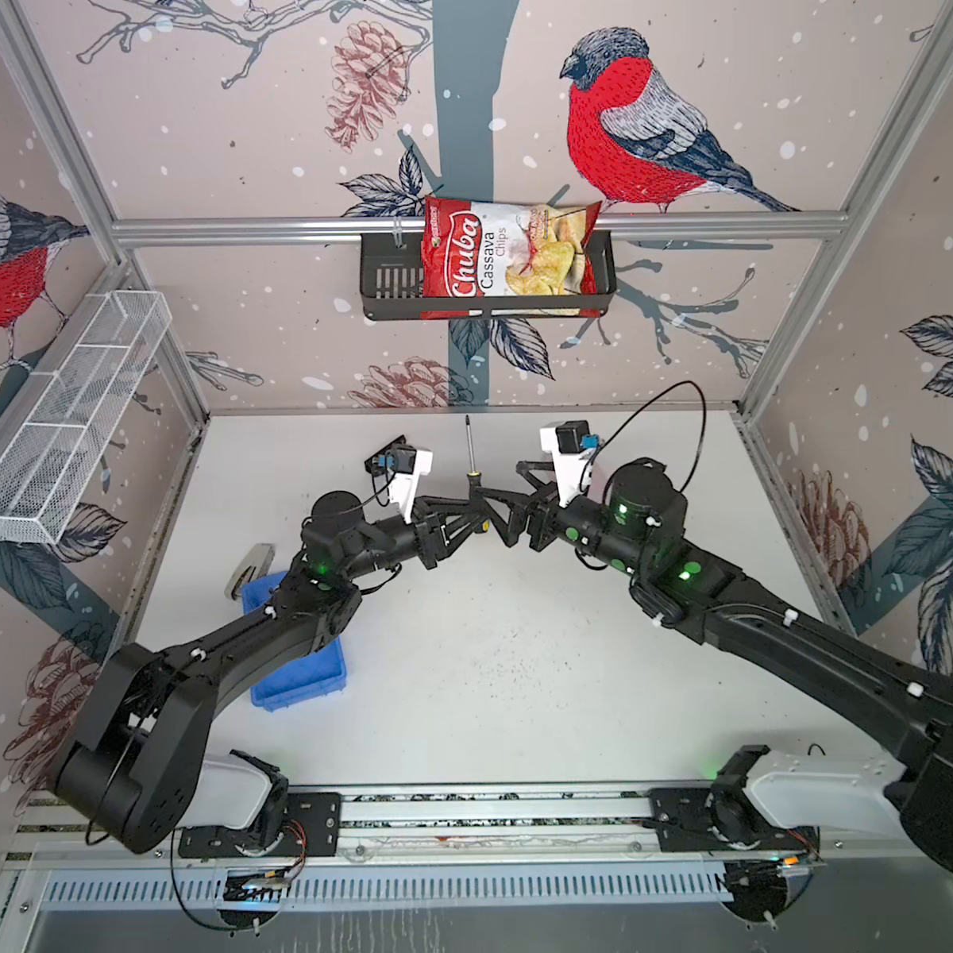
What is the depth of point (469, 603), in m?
0.953
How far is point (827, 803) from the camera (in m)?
0.544
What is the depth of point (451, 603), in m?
0.960
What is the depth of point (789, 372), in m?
1.154
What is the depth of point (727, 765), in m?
0.686
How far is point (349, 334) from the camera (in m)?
1.129
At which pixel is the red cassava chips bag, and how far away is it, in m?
(471, 249), 0.892 m
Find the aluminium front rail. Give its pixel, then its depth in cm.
(621, 826), 75.9 cm
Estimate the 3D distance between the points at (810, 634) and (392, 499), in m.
0.445
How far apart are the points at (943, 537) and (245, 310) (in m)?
1.161
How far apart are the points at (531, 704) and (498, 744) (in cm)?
7.4
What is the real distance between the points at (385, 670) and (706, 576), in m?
0.513
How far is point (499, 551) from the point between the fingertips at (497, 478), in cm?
10.3
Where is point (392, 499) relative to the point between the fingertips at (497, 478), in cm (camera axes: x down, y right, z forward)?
2.5, -13.0, -2.1
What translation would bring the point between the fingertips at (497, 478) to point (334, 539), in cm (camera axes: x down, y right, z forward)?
6.1, -18.3, -11.5
